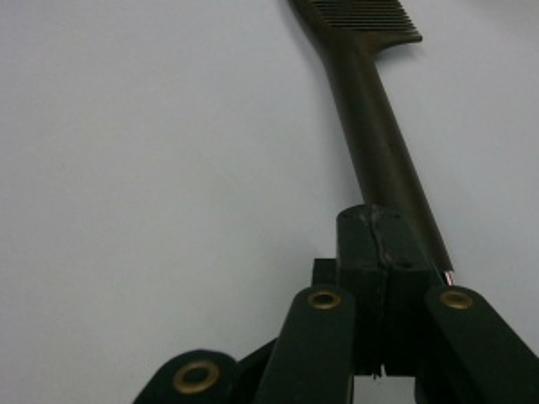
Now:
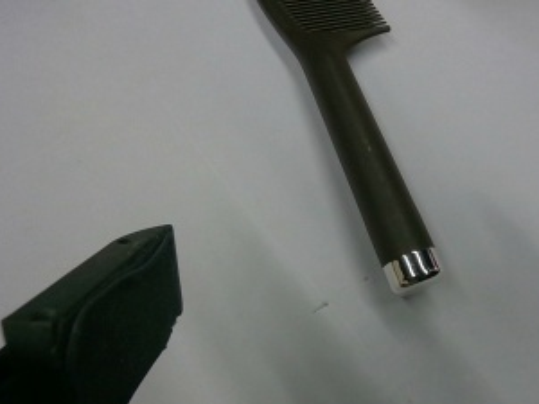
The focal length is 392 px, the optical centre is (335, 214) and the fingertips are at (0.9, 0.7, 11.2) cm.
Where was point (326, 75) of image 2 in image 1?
[349, 74]
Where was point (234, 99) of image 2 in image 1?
[247, 98]
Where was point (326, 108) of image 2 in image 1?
[344, 106]
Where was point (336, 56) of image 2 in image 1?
[361, 53]
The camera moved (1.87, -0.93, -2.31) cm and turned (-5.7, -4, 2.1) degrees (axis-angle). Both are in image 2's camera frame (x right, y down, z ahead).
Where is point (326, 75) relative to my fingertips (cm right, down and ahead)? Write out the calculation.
In image 1: (349, 74)
Lens distortion: small
Corrected for the turn = (349, 74) rotated by (5.7, 4, -2.1) degrees = (372, 27)
Disparity in y = 27 − 75 = -48 px
Pixels from centre = 27 − 214 = -187 px
Depth = (focal length × move down − pixels from centre × move ahead) / disparity = (392 × (-0.93) − (-187) × (-2.31)) / (-48) = (-364.56 − 431.97) / (-48) = -796.53 / (-48) = 16.6 cm
Right of the camera = (x − centre x) × depth / focal length = (326 − 335) × 16.6 / 392 = -0.4 cm
Down from the camera = (y − centre y) × depth / focal length = (75 − 214) × 16.6 / 392 = -5.9 cm
From the fingertips = (right, down, depth) − fingertips = (-0.4, -5.9, 16.6) − (0.9, 0.7, 11.2) = (-1.3, -6.6, 5.4) cm
Would closing now pinch that exact spot? no
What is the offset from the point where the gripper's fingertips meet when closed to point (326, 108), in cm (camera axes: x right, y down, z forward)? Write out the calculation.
In image 1: (344, 106)
Lens distortion: small
Corrected for the turn = (344, 106) rotated by (5.7, 4, -2.1) degrees = (367, 61)
Disparity in y = 61 − 108 = -47 px
Pixels from centre = 61 − 214 = -153 px
Depth = (focal length × move down − pixels from centre × move ahead) / disparity = (392 × (-0.93) − (-153) × (-2.31)) / (-47) = (-364.56 − 353.43) / (-47) = -717.99 / (-47) = 15.3 cm
Right of the camera = (x − centre x) × depth / focal length = (326 − 335) × 15.3 / 392 = -0.4 cm
Down from the camera = (y − centre y) × depth / focal length = (108 − 214) × 15.3 / 392 = -4.1 cm
From the fingertips = (right, down, depth) − fingertips = (-0.4, -4.1, 15.3) − (0.9, 0.7, 11.2) = (-1.3, -4.8, 4.1) cm
Would closing now pinch that exact spot? no
